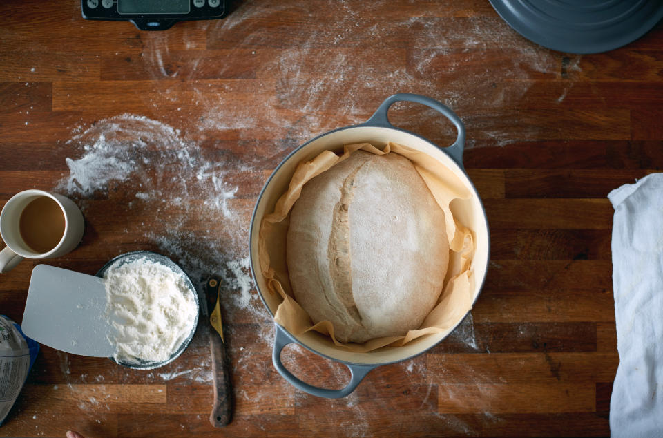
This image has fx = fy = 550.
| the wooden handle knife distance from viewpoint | 25in |
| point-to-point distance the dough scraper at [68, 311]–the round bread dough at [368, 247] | 14in |
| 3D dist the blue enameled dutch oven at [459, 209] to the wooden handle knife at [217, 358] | 13in |
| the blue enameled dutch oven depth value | 24in |
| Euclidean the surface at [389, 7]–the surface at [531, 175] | 10in |
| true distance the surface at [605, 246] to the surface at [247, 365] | 18in |
